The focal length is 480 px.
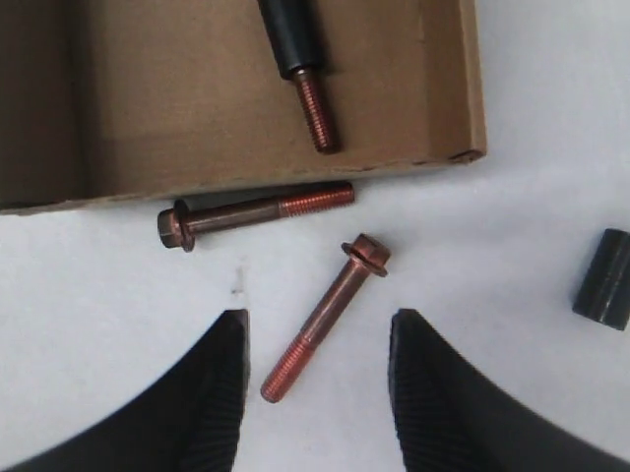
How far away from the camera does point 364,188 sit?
0.20 m

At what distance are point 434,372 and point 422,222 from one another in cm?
11.5

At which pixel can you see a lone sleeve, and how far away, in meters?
(604, 280), 0.183 meters

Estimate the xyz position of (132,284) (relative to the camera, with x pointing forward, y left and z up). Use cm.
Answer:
(20.1, 7.8, -2.9)

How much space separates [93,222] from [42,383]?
0.07 m

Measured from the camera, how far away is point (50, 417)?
0.660ft

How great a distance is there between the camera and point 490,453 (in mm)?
63

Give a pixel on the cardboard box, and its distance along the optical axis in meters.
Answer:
(149, 108), 0.200 meters

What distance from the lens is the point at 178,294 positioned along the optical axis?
0.658 ft

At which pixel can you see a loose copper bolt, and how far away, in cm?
[325, 328], 19.2 cm

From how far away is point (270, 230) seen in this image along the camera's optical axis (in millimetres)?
200

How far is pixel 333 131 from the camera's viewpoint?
0.19 meters

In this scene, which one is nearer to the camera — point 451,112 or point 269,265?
point 451,112

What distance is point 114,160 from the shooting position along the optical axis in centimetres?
20.0

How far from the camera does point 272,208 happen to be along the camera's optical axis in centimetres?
18.8

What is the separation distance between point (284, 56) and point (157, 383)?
136mm

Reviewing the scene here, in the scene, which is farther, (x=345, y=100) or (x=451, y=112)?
(x=345, y=100)

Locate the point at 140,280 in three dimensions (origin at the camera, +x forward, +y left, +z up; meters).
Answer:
(0.201, 0.075, -0.027)

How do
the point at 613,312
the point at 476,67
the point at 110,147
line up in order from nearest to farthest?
the point at 476,67
the point at 613,312
the point at 110,147

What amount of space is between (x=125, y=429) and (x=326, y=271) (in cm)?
13.3
